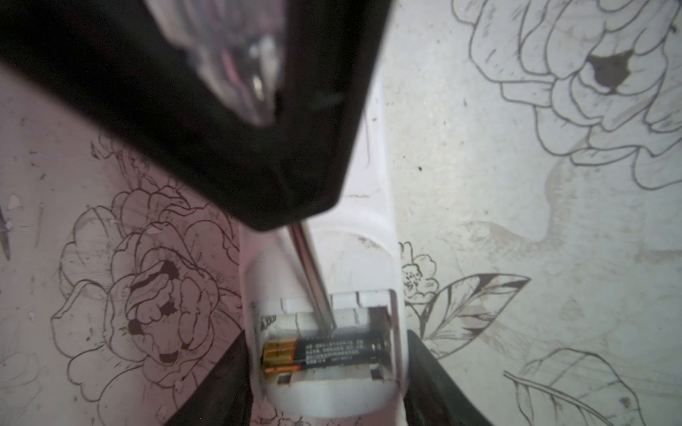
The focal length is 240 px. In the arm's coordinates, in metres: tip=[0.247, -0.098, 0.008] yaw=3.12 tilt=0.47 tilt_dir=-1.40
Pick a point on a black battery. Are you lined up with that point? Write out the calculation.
Black battery: at (332, 348)
Where the gripper would land: (325, 346)
Gap right in the picture ≈ 0.004 m
Gap up in the picture ≈ 0.006 m
Picture right, in the arm's axes = (cos(yaw), sin(yaw)) = (cos(3.12), sin(3.12)) = (-1.000, 0.022)
Picture up, in the arm's axes = (-sin(yaw), cos(yaw)) = (-0.022, -1.000)
Move = gap right × picture right + gap up × picture up = 0.004 × (-1.000, 0.022) + 0.006 × (-0.022, -1.000) = (-0.004, -0.006) m
New position = tip + move = (0.247, -0.098) + (-0.004, -0.006) = (0.243, -0.104) m
Distance to move = √((-0.004)² + (-0.006)²) = 0.007 m
Lined up (within 0.02 m)? 0.007 < 0.02, so yes
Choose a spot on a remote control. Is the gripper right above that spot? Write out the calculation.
Remote control: at (354, 265)
Where the gripper would land: (325, 346)
Gap right in the picture ≈ 0.011 m
Gap up in the picture ≈ 0.033 m
Picture right, in the arm's axes = (cos(yaw), sin(yaw)) = (cos(3.12), sin(3.12)) = (-1.000, 0.022)
Picture up, in the arm's axes = (-sin(yaw), cos(yaw)) = (-0.022, -1.000)
Move = gap right × picture right + gap up × picture up = 0.011 × (-1.000, 0.022) + 0.033 × (-0.022, -1.000) = (-0.012, -0.033) m
New position = tip + move = (0.247, -0.098) + (-0.012, -0.033) = (0.235, -0.131) m
Distance to move = √((-0.012)² + (-0.033)²) = 0.035 m
Lined up (within 0.02 m)? 0.035 ≥ 0.02, so no
